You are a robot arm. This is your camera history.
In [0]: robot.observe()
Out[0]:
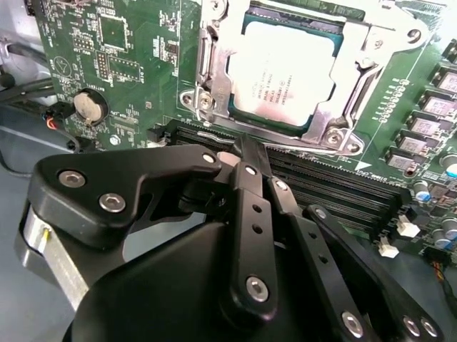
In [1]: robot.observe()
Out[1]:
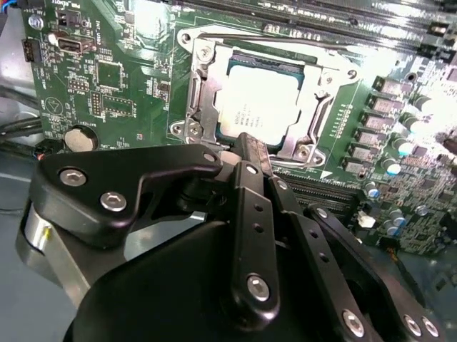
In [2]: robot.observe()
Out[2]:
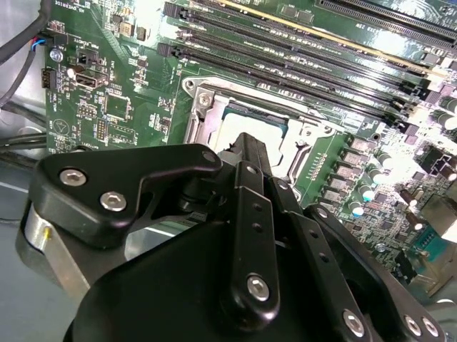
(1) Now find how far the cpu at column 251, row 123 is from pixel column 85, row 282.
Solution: 139 millimeters.
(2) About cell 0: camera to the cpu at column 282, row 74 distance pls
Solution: 131 millimeters.
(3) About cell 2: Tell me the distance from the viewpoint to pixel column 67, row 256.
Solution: 69 millimeters.
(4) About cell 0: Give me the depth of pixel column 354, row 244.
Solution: 112 millimeters.
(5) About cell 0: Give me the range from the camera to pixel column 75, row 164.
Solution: 78 millimeters.
